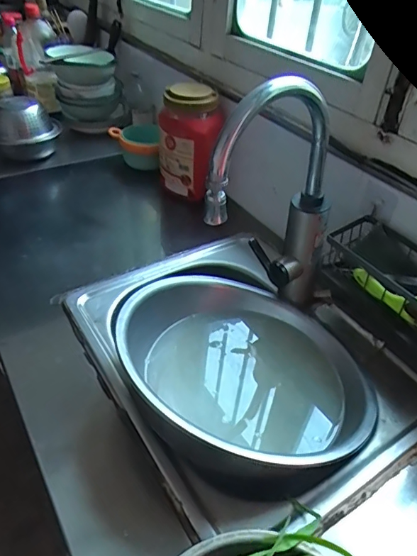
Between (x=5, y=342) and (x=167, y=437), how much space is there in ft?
1.020

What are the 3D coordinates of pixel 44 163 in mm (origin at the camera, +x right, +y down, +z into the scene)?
(-409, -285, 1093)

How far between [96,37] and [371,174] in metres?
1.047

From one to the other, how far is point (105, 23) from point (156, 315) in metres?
1.094

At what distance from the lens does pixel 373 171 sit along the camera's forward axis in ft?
2.185

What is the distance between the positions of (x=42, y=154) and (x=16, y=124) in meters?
0.087

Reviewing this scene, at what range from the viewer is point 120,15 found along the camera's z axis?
122.4 cm

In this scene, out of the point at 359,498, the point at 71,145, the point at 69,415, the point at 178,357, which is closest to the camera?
the point at 359,498

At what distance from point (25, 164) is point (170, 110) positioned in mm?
384

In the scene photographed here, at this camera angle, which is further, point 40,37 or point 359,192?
point 40,37

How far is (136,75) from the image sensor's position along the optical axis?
1.086 metres

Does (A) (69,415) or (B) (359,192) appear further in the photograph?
(B) (359,192)

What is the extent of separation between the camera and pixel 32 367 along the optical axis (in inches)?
24.77

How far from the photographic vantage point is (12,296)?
778 millimetres

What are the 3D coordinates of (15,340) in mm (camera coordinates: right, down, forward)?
(-294, 94, 668)

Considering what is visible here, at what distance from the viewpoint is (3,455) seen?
1545 millimetres

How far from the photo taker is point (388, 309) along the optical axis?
604 mm

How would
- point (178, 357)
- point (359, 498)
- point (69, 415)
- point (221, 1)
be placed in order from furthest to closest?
point (221, 1) → point (178, 357) → point (69, 415) → point (359, 498)

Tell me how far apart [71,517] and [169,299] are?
1.055 feet

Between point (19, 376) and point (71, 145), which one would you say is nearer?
point (19, 376)

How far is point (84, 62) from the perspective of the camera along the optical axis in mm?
1091

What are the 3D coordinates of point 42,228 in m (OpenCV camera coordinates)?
(-0.359, -0.108, 0.951)

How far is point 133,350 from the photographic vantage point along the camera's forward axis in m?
0.646
